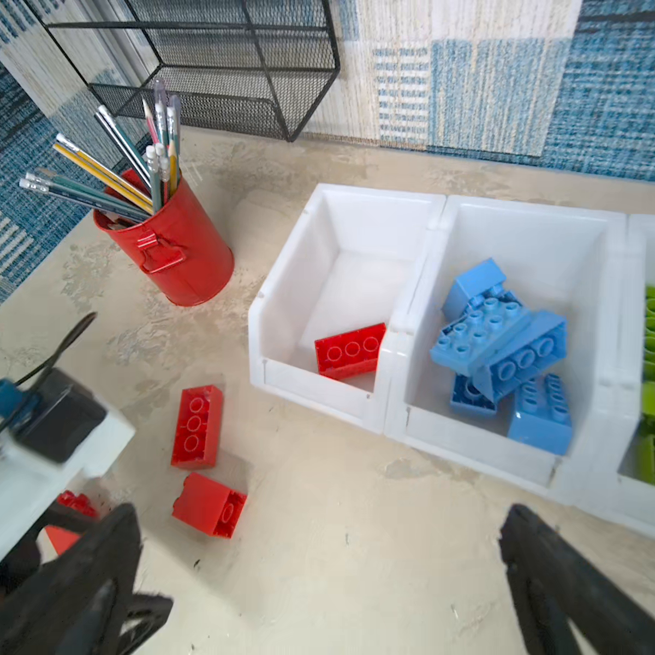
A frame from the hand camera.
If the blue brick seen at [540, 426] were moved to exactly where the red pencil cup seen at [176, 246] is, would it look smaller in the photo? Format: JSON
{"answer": "yes"}
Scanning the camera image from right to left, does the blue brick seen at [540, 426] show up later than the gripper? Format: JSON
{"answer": "no"}
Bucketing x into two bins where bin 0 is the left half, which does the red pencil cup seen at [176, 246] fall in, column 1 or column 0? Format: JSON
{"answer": "column 0"}
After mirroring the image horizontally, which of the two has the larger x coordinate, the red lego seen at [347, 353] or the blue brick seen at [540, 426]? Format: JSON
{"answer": "the red lego"}
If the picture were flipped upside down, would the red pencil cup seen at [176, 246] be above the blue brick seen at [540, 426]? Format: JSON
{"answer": "no"}
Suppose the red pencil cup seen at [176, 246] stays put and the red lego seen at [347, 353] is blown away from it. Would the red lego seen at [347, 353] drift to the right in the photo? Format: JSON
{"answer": "yes"}
